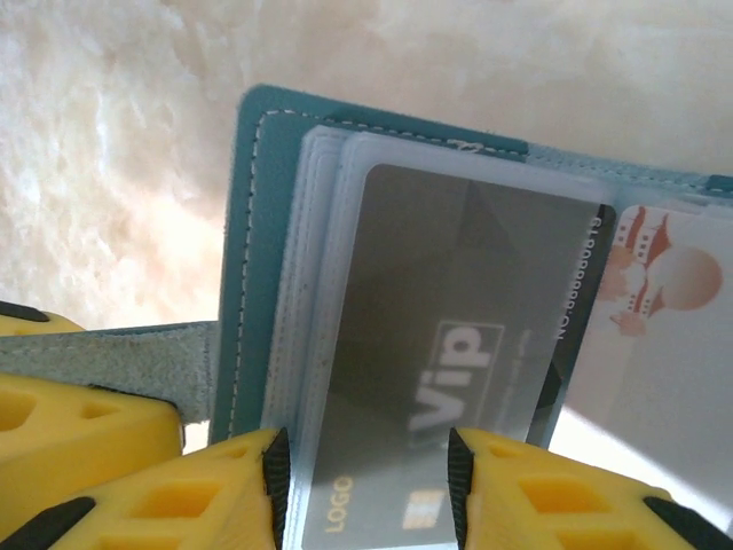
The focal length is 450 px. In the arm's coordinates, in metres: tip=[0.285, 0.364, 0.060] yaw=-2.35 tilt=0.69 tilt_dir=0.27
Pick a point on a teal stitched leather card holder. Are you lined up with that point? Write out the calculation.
Teal stitched leather card holder: at (246, 229)
Going straight down, the gripper lands at: (369, 450)
Gap right in the image ~ -0.010 m
Gap up in the image ~ 0.046 m
Image right, in the arm's axes = (cos(yaw), sin(yaw)) = (cos(-2.35), sin(-2.35)) = (-0.703, -0.711)
Image up, in the arm's axes = (-sin(yaw), cos(yaw)) = (0.711, -0.703)
Move = gap right * image right + gap up * image up = -0.010 * (-0.703, -0.711) + 0.046 * (0.711, -0.703) = (0.040, -0.025) m
Target = tip + move = (0.285, 0.364) + (0.040, -0.025) = (0.325, 0.339) m
Length of the move = sqrt(0.040**2 + (-0.025)**2) = 0.047 m
Lined up (within 0.02 m)? 0.047 >= 0.02, so no
